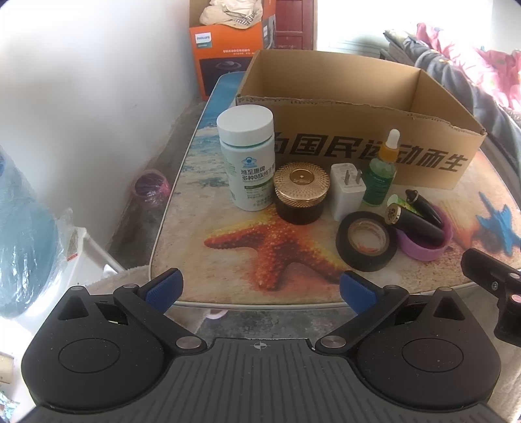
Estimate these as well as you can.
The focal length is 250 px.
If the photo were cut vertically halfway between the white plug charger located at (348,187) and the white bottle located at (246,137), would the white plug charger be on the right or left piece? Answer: right
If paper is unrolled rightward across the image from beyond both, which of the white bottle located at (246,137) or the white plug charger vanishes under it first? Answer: the white bottle
